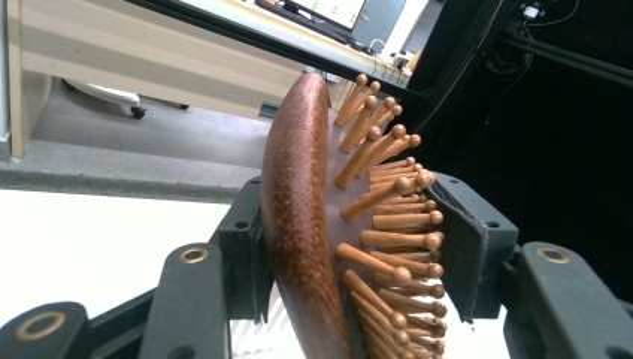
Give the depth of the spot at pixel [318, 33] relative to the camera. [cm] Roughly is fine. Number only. 141
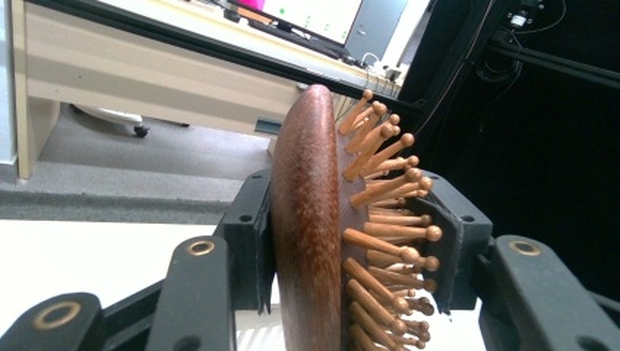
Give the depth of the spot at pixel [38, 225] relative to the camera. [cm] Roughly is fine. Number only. 30
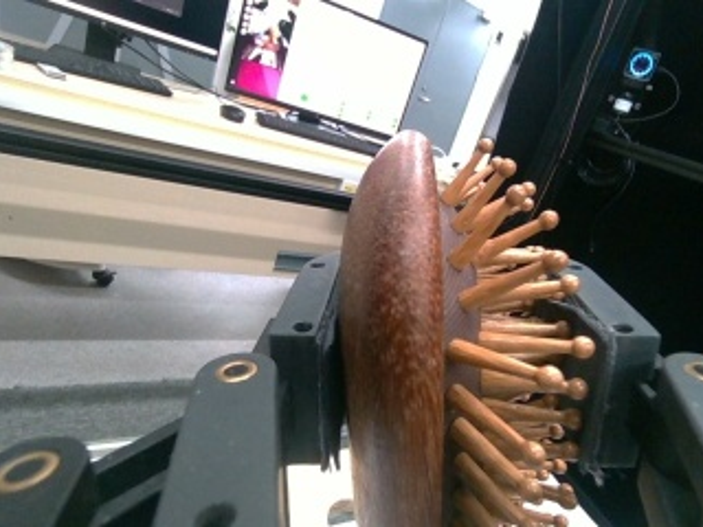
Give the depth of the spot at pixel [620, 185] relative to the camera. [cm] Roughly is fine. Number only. 126
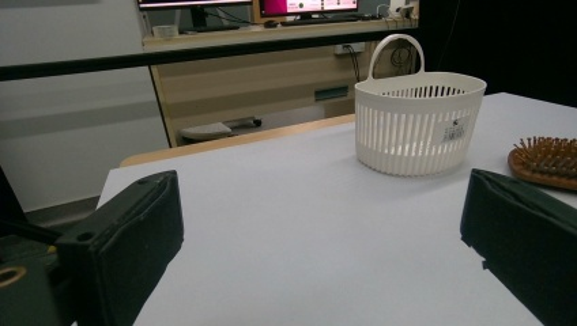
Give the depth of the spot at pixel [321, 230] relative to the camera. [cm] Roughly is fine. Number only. 29
